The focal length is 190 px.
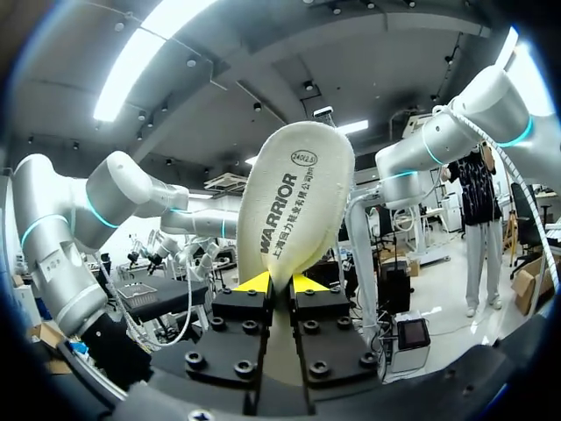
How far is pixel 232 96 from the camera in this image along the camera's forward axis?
8.965 ft

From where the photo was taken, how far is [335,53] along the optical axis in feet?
6.668

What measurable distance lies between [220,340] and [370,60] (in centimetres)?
353.0

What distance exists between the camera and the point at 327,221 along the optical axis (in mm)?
106

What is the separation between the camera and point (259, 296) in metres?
0.079

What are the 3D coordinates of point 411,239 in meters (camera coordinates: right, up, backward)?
(3.401, -0.888, -3.959)

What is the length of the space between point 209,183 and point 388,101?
5.044 metres

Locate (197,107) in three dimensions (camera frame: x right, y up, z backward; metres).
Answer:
(-1.288, 1.504, -2.322)

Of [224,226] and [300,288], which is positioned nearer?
[300,288]

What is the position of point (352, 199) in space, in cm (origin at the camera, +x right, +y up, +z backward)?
(35.0, 3.3, -87.4)

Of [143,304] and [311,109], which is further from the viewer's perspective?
[311,109]

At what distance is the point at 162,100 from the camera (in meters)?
2.272

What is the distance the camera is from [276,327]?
10.1cm

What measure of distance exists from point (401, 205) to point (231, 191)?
255.85 inches

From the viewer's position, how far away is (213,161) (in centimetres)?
502.1

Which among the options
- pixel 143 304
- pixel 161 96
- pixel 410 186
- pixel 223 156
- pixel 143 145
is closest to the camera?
pixel 410 186

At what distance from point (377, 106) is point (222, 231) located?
4378mm

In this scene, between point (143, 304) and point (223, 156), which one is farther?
point (223, 156)

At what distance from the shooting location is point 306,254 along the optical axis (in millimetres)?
106

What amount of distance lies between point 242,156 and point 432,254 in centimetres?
522.7

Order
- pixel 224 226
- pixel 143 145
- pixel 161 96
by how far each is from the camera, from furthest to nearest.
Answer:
pixel 143 145
pixel 161 96
pixel 224 226

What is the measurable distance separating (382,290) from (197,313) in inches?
59.28

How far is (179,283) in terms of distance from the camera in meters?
1.401
